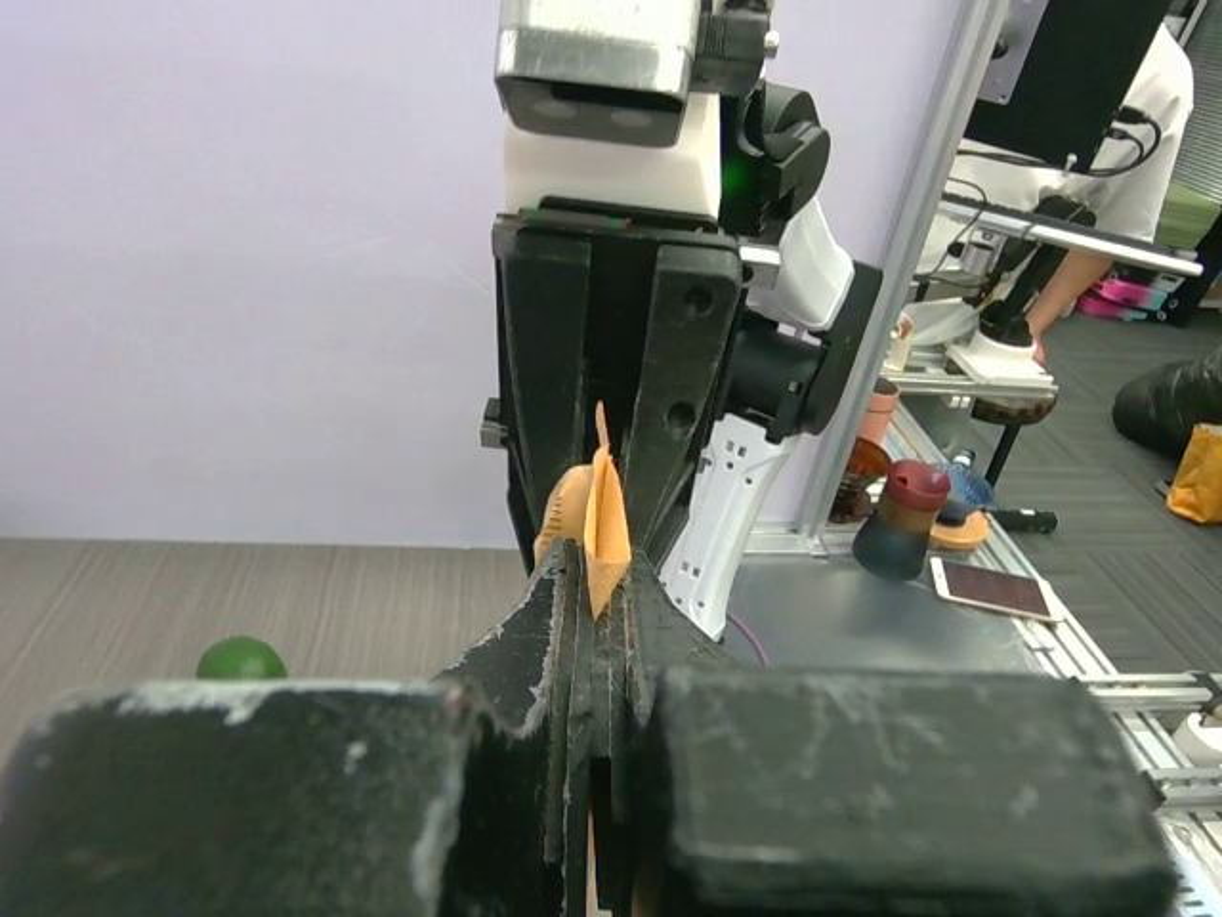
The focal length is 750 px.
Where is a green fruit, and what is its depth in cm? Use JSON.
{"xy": [239, 658], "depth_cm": 66.1}
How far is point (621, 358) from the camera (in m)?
0.215
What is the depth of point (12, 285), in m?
0.712
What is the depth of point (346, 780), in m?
0.031
